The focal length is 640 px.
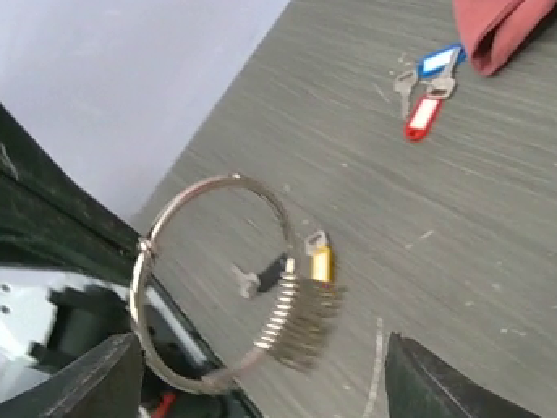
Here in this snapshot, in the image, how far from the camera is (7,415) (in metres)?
0.091

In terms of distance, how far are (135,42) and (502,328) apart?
577 mm

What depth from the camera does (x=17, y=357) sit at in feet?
1.628

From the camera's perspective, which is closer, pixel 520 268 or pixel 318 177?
pixel 520 268

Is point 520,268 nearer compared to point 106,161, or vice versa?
point 520,268

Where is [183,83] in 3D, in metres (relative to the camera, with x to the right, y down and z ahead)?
(-0.125, -0.163, 0.855)

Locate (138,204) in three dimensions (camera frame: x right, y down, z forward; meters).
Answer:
(-0.195, -0.004, 0.892)

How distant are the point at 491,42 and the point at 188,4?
420 millimetres

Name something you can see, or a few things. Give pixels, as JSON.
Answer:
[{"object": "keyring", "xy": [208, 282]}]

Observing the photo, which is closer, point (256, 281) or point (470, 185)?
point (470, 185)

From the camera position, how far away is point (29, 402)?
9.7cm

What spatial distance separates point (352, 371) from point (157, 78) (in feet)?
1.650

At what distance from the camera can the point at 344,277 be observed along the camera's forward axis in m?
0.538

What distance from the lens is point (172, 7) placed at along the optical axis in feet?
2.658

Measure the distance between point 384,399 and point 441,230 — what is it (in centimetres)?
13.8

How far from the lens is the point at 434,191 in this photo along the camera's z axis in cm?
51.9

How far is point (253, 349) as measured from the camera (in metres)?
0.561

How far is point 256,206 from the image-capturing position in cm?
66.4
